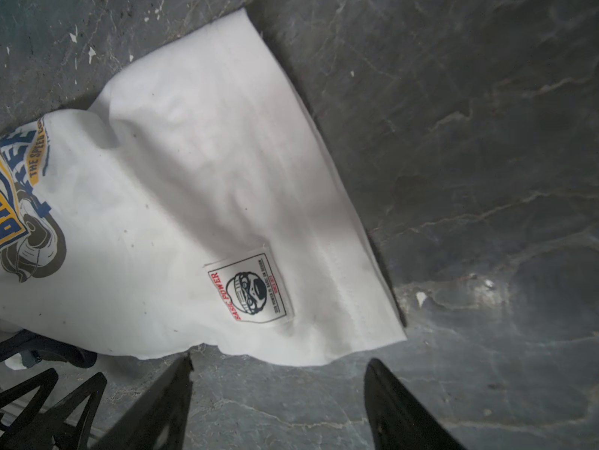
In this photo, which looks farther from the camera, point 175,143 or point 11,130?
point 11,130

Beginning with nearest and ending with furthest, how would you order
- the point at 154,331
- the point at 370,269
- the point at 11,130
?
the point at 370,269, the point at 154,331, the point at 11,130

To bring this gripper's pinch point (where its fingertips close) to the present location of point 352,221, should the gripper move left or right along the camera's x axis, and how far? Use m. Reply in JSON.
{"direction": "right", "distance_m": 0.034}

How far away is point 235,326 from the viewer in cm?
15.5

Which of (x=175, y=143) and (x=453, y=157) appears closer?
(x=453, y=157)

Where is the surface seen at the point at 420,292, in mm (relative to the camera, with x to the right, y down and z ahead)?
(61, 32, 132)

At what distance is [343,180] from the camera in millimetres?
134

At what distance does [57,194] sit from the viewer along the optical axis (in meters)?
0.18

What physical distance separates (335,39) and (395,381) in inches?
5.33

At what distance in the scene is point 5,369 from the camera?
420 mm

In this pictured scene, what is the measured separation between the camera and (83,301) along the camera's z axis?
207 millimetres

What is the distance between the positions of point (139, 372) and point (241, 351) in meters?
0.17

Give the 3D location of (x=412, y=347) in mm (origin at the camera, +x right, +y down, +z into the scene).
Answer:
(60, 61, 140)

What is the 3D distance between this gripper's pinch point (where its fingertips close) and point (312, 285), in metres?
0.06

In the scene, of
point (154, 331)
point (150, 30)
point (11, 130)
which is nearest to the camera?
point (150, 30)

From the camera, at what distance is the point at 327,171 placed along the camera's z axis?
0.14 meters

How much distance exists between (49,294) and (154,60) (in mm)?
222

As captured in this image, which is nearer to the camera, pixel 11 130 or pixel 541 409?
pixel 541 409

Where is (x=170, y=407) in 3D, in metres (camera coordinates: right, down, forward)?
(-0.039, 0.052, 0.074)

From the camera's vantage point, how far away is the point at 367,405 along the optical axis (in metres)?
0.09

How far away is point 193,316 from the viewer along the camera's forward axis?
6.46 inches

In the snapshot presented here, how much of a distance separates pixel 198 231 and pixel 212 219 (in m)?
0.01

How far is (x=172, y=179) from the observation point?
15.2cm

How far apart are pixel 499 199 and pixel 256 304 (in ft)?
0.42

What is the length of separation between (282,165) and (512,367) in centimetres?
14.5

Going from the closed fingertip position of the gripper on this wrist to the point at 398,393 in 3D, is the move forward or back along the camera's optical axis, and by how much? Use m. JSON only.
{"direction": "back", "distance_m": 0.021}

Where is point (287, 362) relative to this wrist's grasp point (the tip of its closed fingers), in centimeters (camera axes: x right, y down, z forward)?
(-0.2, 2.8, 6.0)
